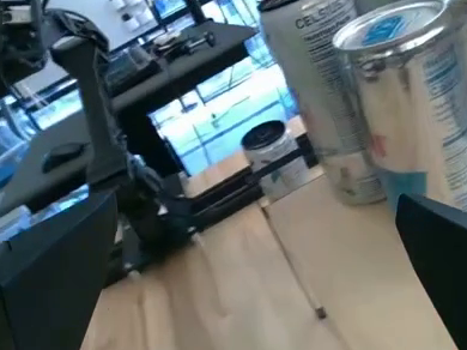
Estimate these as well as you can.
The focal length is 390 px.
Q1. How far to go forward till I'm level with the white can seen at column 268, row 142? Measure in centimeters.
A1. 29.4 cm

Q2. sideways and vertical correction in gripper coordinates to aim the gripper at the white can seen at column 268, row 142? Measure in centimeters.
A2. right: 3.0 cm and down: 9.3 cm

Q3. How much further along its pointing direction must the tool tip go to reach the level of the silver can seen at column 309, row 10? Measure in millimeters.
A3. 132 mm

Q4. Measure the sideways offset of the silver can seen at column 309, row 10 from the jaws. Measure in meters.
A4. right: 0.033 m

